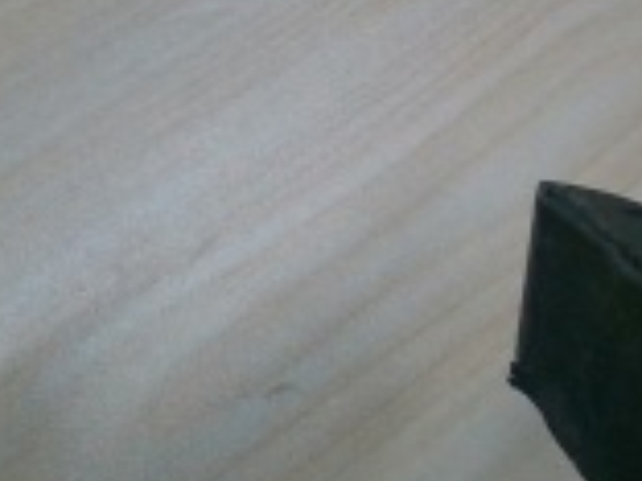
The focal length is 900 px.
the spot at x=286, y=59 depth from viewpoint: 14.9 centimeters
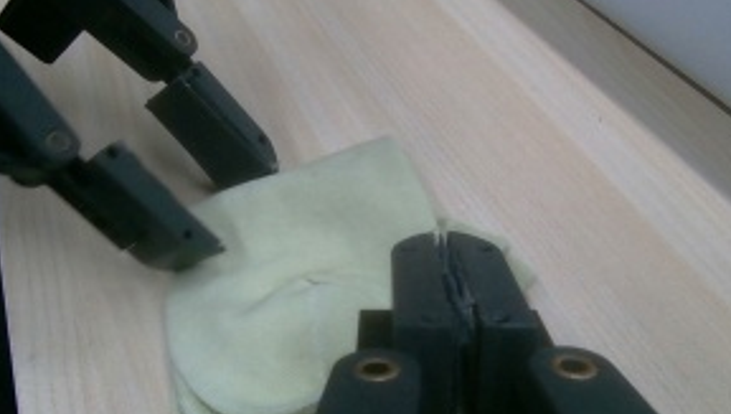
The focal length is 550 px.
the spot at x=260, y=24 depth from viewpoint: 24.6 centimeters
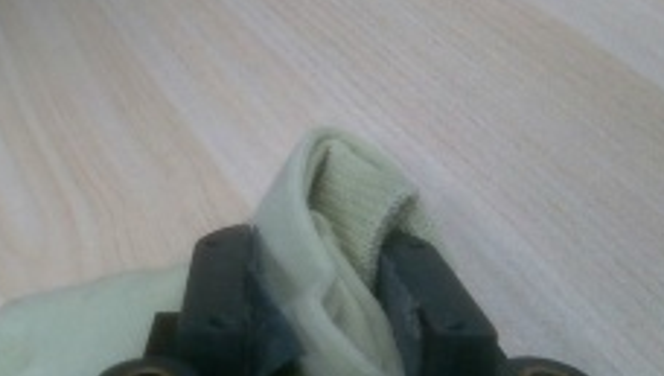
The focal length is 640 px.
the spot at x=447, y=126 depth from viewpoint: 14.3 centimeters
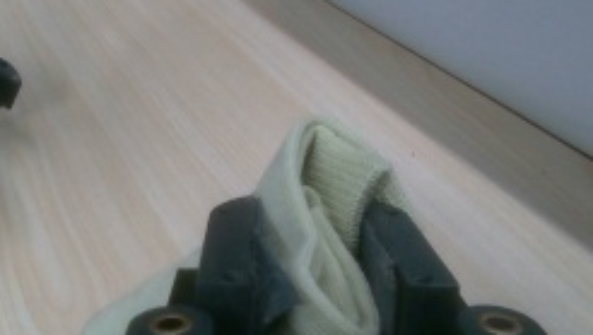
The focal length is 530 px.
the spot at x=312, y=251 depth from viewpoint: 8.5 centimeters
